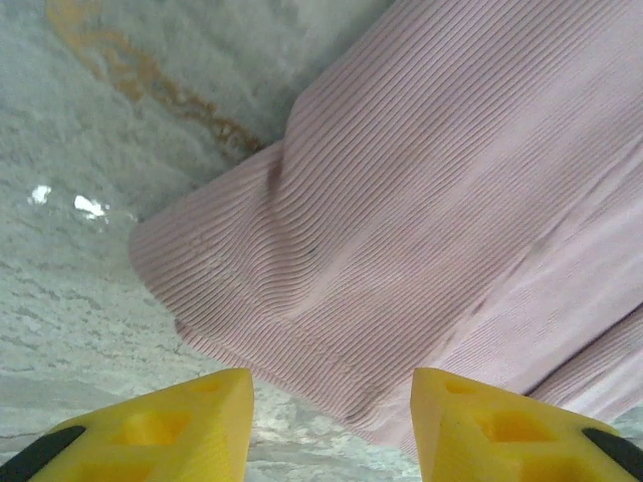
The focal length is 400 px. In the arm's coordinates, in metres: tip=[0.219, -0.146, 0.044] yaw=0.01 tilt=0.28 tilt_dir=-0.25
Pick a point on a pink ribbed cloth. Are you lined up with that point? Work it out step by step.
Pink ribbed cloth: pixel (440, 215)
Going straight down, the gripper lands at: (306, 314)
Error right in the image ≈ 0.039 m
Error up in the image ≈ 0.028 m
Image right, in the arm's axes = (cos(yaw), sin(yaw)) = (cos(0.01), sin(0.01)) = (1.000, 0.010)
Image up, in the arm's axes = (-sin(yaw), cos(yaw)) = (-0.010, 1.000)
Move = error right · image right + error up · image up = 0.039 · (1.000, 0.010) + 0.028 · (-0.010, 1.000) = (0.039, 0.028) m
New position = tip + move = (0.219, -0.146) + (0.039, 0.028) = (0.258, -0.118) m
Length of the move = √(0.039² + 0.028²) = 0.048 m
Lined up (within 0.02 m)? 0.048 ≥ 0.02, so no
